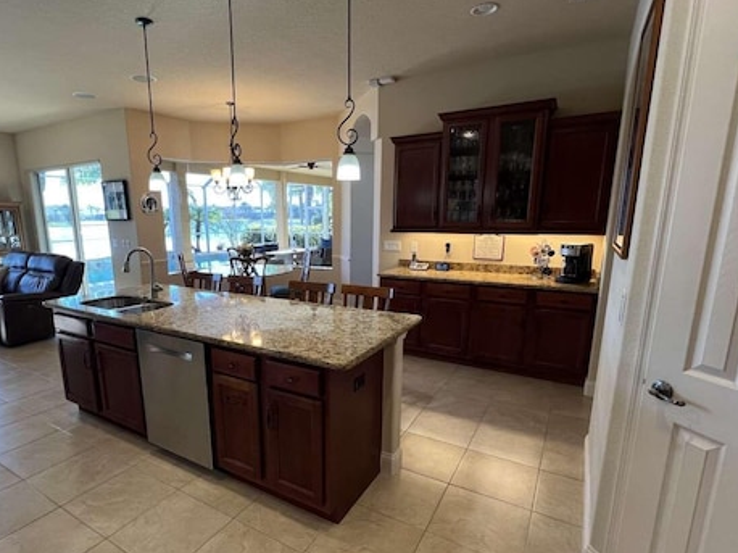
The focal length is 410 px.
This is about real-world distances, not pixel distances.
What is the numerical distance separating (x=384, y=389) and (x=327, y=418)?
0.57 meters

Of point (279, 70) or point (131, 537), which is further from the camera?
point (279, 70)

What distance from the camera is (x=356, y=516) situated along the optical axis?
206 centimetres

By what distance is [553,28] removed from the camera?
349 cm

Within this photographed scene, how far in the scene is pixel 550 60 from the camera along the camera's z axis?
3.94 metres

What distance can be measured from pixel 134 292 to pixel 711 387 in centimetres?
355

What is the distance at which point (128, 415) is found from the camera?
256 centimetres

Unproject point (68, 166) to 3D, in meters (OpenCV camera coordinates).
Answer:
(-4.85, -1.75, 6.04)

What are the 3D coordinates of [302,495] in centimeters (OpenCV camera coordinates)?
(-36, 114, 200)

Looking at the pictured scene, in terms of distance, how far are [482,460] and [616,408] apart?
1.14 metres

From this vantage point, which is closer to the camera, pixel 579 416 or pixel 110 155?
pixel 579 416

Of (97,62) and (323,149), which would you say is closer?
(97,62)

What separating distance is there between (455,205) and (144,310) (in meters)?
3.01

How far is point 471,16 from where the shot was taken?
10.5 ft

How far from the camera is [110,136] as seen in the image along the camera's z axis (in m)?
5.37

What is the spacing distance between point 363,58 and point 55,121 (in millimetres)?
5141

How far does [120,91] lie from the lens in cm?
449

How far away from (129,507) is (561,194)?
3984 mm

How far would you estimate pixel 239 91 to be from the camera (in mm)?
4707

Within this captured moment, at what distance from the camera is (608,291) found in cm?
323

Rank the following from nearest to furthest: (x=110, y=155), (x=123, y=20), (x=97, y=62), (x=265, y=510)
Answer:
(x=265, y=510), (x=123, y=20), (x=97, y=62), (x=110, y=155)

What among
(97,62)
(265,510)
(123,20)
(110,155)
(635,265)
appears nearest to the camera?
(635,265)

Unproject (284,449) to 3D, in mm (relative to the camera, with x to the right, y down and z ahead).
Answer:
(-448, 891, 1995)
